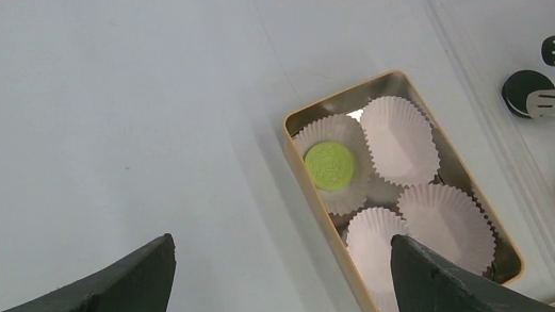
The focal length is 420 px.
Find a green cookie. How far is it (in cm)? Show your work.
Pixel: (329, 164)
Endpoints: (321, 141), (341, 188)
Apparent size = sqrt((341 - 321)**2 + (188 - 141)**2) = 51 px
Real size ~ 4.6 cm
Distance from the camera = focal length * real size / apparent size = 420 * 4.6 / 51 = 37.9 cm
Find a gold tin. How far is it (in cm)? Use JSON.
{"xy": [298, 142], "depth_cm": 35.8}
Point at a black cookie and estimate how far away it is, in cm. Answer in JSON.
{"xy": [525, 92], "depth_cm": 38.5}
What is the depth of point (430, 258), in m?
0.12
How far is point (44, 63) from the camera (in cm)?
41.6
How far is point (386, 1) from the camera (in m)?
0.43
